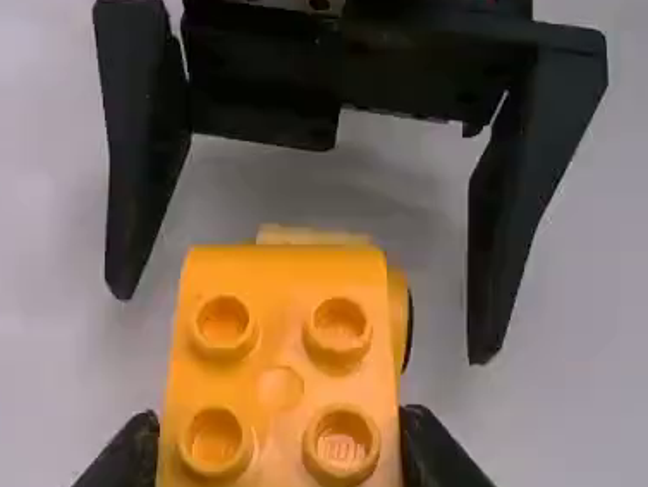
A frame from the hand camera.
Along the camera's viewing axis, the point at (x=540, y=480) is 19.3 cm out.
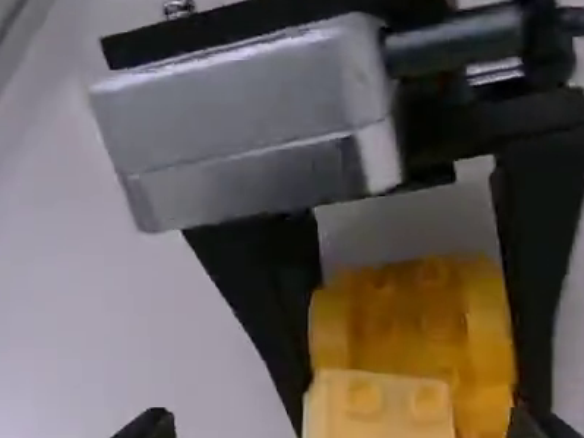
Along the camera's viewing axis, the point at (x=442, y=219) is 21.2 cm out.
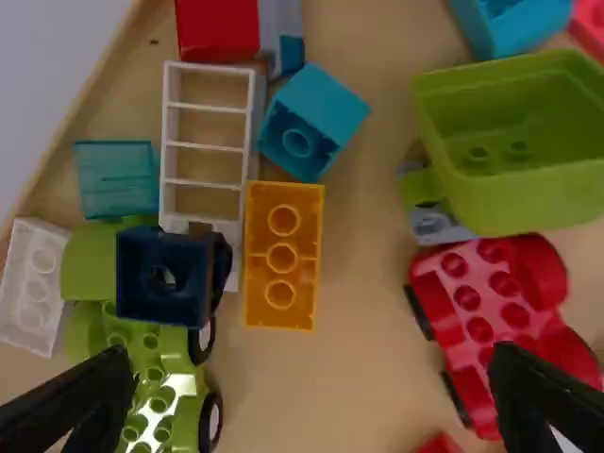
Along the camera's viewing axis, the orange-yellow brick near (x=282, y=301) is 16.1 cm out.
